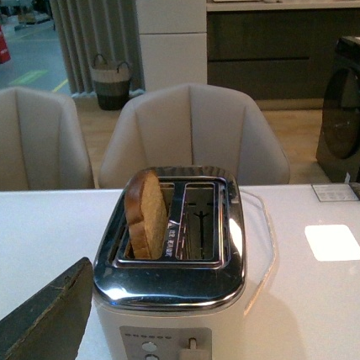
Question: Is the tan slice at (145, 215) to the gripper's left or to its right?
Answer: left

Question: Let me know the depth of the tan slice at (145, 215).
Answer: 35.3 centimeters

